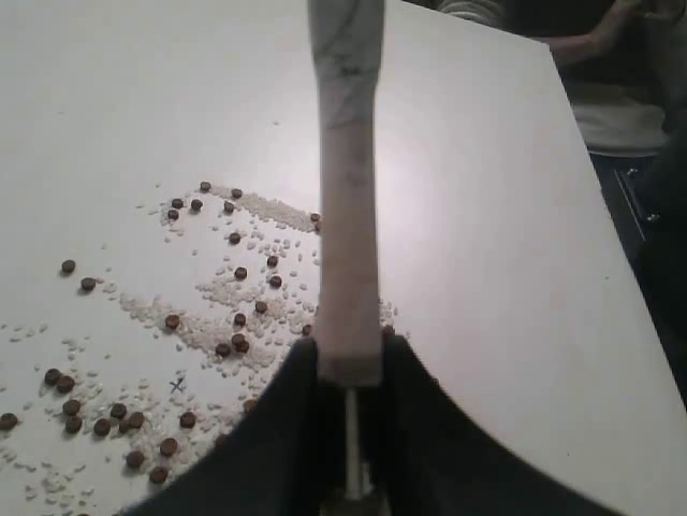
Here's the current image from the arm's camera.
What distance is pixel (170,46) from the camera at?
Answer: About 54 centimeters.
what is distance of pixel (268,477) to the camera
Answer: About 7 centimeters.
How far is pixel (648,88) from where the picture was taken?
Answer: About 98 centimeters.
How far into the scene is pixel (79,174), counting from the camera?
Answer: About 37 centimeters.
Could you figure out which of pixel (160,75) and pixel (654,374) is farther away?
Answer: Pixel (160,75).
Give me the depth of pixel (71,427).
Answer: About 25 centimeters.
